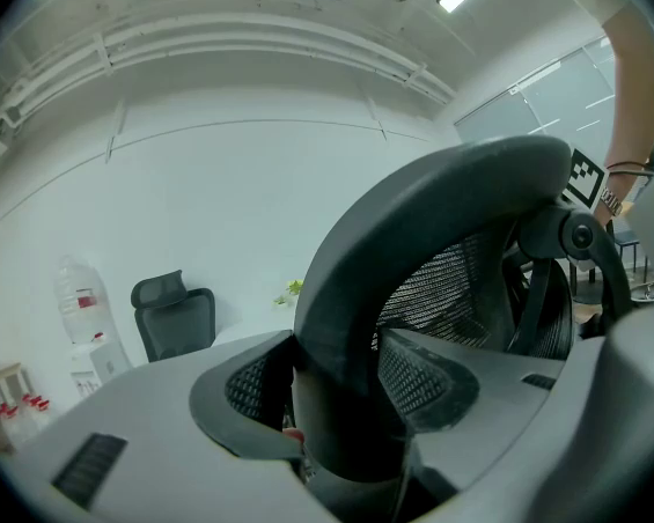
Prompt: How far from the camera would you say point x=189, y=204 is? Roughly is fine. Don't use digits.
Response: one hundred four centimetres

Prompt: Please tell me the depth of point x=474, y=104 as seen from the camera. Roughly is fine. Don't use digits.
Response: one hundred sixty-two centimetres

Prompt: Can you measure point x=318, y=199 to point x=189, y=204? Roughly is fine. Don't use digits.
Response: ninety-nine centimetres

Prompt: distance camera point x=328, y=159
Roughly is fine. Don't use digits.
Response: one hundred forty-seven centimetres

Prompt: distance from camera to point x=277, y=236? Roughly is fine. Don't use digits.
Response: one hundred twenty-five centimetres

